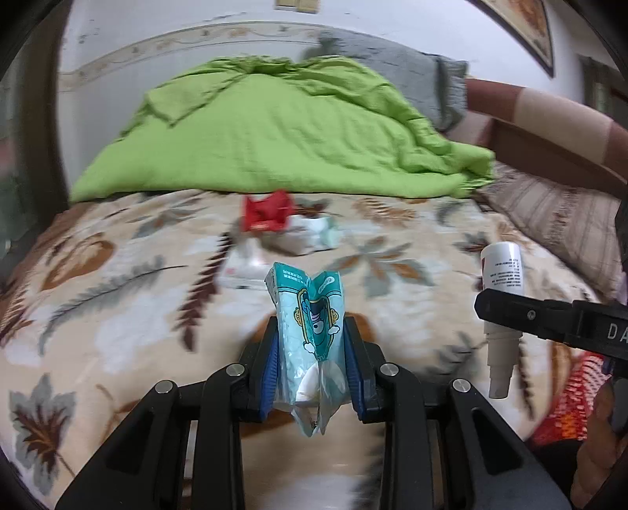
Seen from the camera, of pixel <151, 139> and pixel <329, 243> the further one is pixel <151, 139>.
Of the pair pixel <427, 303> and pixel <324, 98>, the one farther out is pixel <324, 98>.
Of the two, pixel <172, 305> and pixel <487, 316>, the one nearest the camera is pixel <487, 316>.
